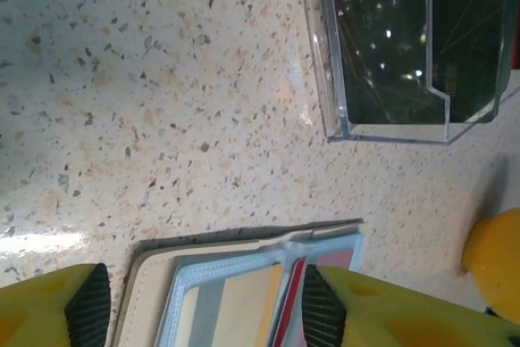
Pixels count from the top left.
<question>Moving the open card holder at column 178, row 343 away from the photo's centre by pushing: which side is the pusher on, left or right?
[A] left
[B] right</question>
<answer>[B]</answer>
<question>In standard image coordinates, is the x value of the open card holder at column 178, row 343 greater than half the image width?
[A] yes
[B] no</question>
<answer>[B]</answer>
